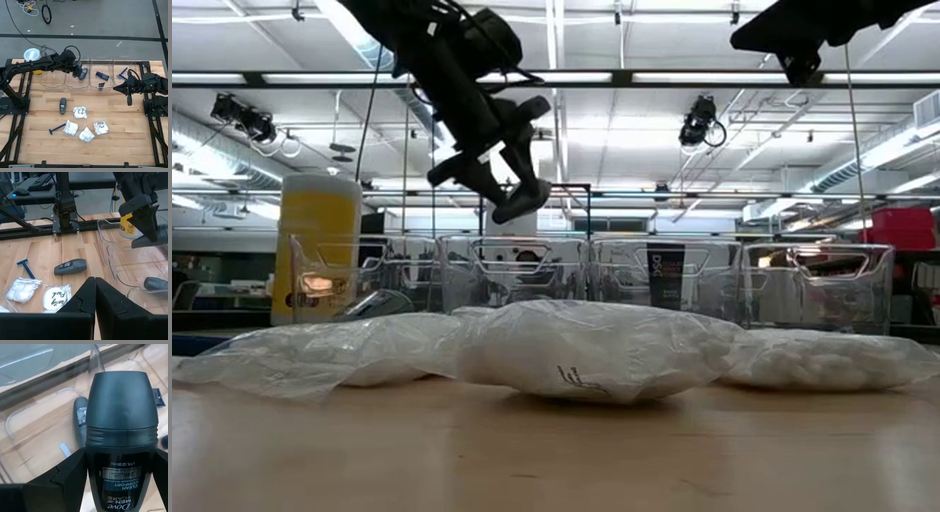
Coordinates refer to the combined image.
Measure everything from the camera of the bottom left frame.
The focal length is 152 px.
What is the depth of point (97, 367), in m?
0.317
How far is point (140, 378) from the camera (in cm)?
8.5
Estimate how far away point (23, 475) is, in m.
0.231
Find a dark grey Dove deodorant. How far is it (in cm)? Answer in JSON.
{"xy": [121, 432], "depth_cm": 8.0}
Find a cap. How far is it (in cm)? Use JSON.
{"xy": [122, 395], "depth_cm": 8.0}
